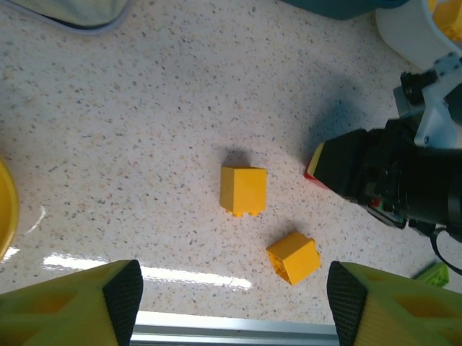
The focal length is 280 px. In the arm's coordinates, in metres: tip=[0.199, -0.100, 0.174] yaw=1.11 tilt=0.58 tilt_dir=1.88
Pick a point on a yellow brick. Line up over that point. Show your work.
Yellow brick: at (242, 190)
Going straight down, the gripper lands at: (153, 198)
Error right in the picture ~ 0.070 m
Error up in the picture ~ 0.007 m
Picture right, in the arm's axes = (cos(yaw), sin(yaw)) = (cos(1.11), sin(1.11)) = (0.445, 0.896)
Picture up, in the arm's axes = (-sin(yaw), cos(yaw)) = (-0.896, 0.445)
Move = error right * picture right + error up * picture up = 0.070 * (0.445, 0.896) + 0.007 * (-0.896, 0.445) = (0.025, 0.066) m
Goal = tip + move = (0.199, -0.100) + (0.025, 0.066) = (0.224, -0.034) m
Distance to move = sqrt(0.025**2 + 0.066**2) = 0.071 m
Lined up before moving (within 0.02 m)? 0.071 >= 0.02, so no
